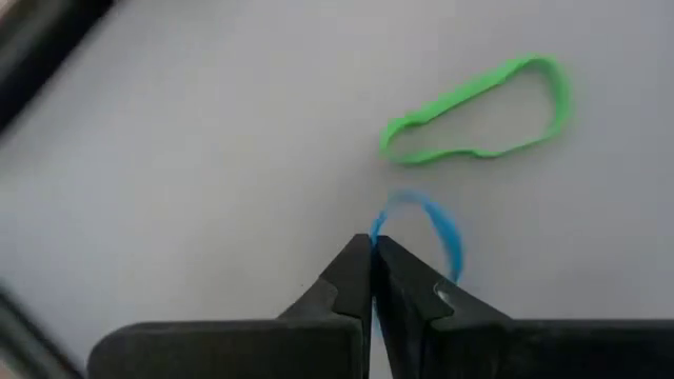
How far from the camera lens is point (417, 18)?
13.1cm

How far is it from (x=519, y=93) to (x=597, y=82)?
2.9 cm

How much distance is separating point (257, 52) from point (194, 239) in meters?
0.08

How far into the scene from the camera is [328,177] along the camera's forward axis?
0.14 m

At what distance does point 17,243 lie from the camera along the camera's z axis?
0.15 meters

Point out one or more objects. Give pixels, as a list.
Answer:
- green rubber band [479, 111]
- blue rubber band [437, 227]

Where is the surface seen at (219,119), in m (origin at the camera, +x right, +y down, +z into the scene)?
(-0.049, -0.030, 0.139)

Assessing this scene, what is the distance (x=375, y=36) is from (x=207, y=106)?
2.88 inches

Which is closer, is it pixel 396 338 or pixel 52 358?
pixel 396 338

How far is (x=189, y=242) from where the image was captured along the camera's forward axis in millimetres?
144

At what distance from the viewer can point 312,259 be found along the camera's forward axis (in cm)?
14.0

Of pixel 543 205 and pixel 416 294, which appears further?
pixel 543 205

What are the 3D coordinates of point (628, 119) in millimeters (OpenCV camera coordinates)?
(109, -28, 128)

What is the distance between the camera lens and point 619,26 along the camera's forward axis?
0.13 m

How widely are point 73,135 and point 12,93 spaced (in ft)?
0.09

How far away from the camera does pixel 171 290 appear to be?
0.15 metres

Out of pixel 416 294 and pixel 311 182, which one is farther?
pixel 311 182

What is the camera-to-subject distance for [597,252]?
132mm
